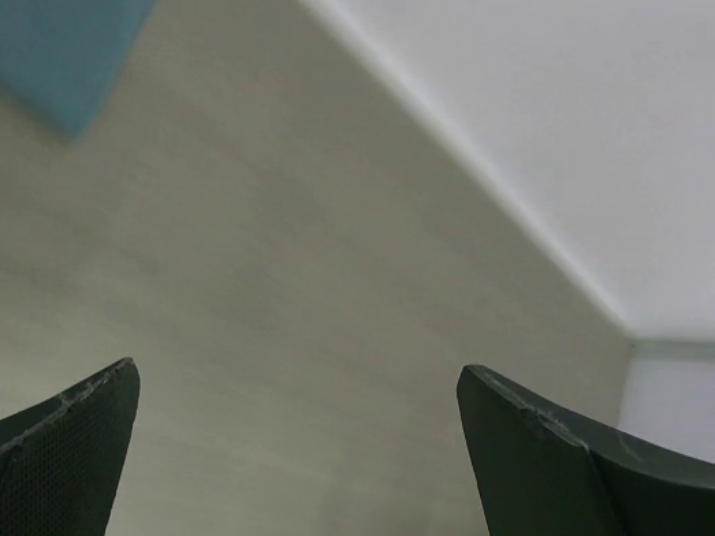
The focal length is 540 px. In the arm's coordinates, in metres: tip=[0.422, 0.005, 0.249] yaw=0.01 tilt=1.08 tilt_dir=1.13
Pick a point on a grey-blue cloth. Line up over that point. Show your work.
Grey-blue cloth: pixel (49, 34)
Where the gripper would land: (64, 344)
Offset right in the picture ~ -0.014 m
Offset up in the picture ~ 0.190 m
Picture right, in the arm's axes = (cos(yaw), sin(yaw)) = (cos(0.01), sin(0.01)) = (1.000, 0.010)
Picture up, in the arm's axes = (-sin(yaw), cos(yaw)) = (-0.010, 1.000)
Move = offset right * picture right + offset up * picture up = -0.014 * (1.000, 0.010) + 0.190 * (-0.010, 1.000) = (-0.016, 0.190) m
Goal = tip + move = (0.422, 0.005) + (-0.016, 0.190) = (0.406, 0.195) m
Length of the move = sqrt((-0.016)**2 + 0.190**2) = 0.191 m
Already lined up (within 0.02 m)? 0.191 >= 0.02, so no
